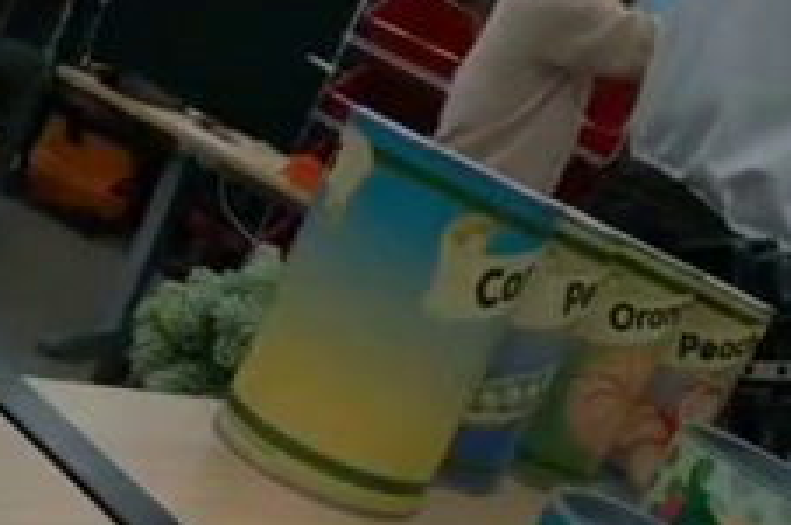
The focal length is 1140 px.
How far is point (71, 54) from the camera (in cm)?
414.3
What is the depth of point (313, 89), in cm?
399.8
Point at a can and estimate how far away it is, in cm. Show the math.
Location: (425, 236)
Endpoints: (300, 489), (461, 158)
Span in the image = sqrt((461 - 300)^2 + (489 - 158)^2) = 368 px
Actual span: about 9.9 cm
Depth = focal length * actual span / span in the image = 1140 * 9.9 / 368 = 30.7 cm
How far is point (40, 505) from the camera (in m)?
0.23
